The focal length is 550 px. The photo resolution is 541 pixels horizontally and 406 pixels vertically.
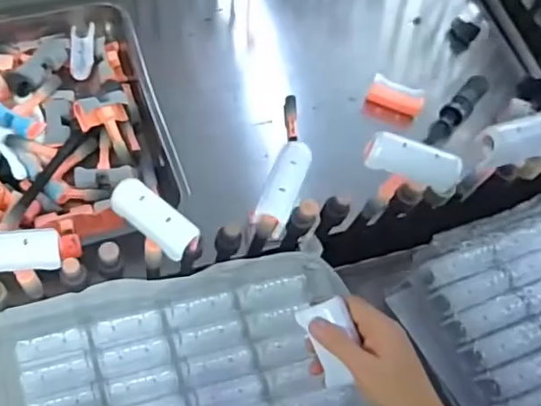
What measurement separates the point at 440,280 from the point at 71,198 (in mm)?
459

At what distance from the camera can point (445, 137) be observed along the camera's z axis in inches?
34.96

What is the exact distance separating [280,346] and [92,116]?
15.62 inches

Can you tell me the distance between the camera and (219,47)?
1198 mm

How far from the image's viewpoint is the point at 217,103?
1253 mm

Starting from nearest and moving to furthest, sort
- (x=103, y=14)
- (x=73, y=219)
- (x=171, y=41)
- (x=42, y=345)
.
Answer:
(x=42, y=345) < (x=73, y=219) < (x=103, y=14) < (x=171, y=41)

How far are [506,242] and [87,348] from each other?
0.464m

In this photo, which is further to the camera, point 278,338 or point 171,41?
point 171,41

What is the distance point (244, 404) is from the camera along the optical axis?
535 mm

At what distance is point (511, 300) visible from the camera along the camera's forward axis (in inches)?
23.82

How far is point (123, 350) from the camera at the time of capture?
0.542m

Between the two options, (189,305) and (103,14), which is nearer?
(189,305)

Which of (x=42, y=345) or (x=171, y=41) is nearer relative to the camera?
(x=42, y=345)

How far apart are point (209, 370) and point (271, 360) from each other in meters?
0.068

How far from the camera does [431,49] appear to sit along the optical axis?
3.904 ft

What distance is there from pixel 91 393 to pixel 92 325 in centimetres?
7.1

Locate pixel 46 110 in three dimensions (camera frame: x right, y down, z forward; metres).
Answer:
(-0.313, -0.130, 0.752)

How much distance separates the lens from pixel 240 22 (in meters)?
1.228

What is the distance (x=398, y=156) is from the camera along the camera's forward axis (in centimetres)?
50.9

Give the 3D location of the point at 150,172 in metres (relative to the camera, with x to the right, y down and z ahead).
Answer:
(-0.163, -0.041, 0.740)

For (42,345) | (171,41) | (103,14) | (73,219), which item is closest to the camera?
(42,345)

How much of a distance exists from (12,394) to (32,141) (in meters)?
0.362

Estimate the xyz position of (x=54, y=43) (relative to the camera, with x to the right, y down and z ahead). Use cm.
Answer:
(-31.6, -23.1, 79.9)
